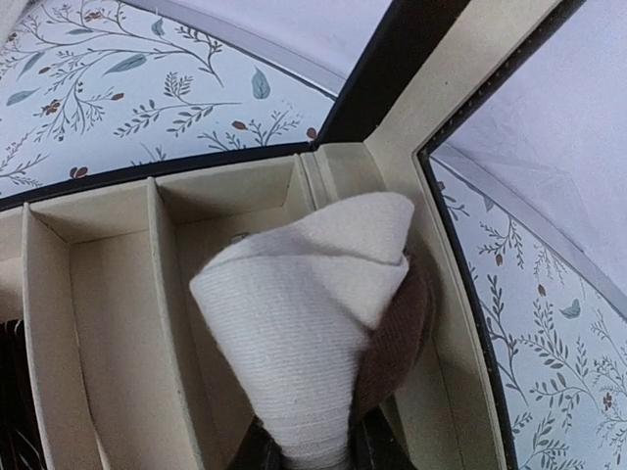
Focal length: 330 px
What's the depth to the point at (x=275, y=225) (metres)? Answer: 0.164m, roughly.
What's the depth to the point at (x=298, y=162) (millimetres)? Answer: That's 130mm.
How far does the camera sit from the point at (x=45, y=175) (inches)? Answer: Its depth is about 6.0in.
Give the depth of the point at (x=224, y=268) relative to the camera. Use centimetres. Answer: The point at (x=224, y=268) sits about 7.6cm away.
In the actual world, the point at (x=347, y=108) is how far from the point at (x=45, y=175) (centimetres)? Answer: About 17.7cm.
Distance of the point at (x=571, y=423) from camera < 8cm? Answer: no
